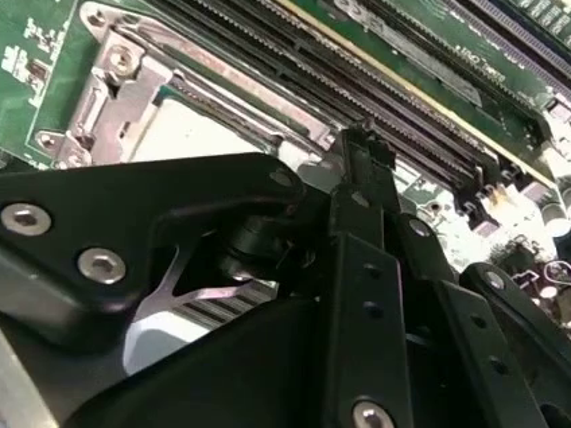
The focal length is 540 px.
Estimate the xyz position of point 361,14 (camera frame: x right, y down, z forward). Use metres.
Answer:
(0.019, -0.050, 0.129)

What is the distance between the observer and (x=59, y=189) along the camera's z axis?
8.3cm

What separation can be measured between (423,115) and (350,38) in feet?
0.166

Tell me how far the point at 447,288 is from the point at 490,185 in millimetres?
74

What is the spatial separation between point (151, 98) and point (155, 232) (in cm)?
9.1

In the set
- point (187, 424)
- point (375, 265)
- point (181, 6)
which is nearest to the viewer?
point (187, 424)

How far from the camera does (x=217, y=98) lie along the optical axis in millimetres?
166

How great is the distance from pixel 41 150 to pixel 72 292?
0.146m

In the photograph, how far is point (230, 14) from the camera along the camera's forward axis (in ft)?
0.488

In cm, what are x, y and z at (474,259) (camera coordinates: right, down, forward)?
(7.2, 1.7, 20.0)

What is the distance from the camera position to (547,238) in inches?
7.43

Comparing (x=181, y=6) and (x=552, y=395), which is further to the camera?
(x=181, y=6)

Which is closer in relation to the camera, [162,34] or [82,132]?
[162,34]

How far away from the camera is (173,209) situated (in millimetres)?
91

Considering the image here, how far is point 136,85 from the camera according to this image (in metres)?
0.164

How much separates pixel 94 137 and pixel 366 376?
141 mm

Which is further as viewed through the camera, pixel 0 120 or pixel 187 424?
pixel 0 120

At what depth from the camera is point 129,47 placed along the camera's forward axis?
0.519 feet

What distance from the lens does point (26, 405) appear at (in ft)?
0.232

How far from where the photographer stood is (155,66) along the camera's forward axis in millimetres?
159

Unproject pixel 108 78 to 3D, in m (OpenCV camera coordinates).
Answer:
(-0.055, -0.042, 0.167)

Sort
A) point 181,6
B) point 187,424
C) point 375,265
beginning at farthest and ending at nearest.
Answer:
1. point 181,6
2. point 375,265
3. point 187,424
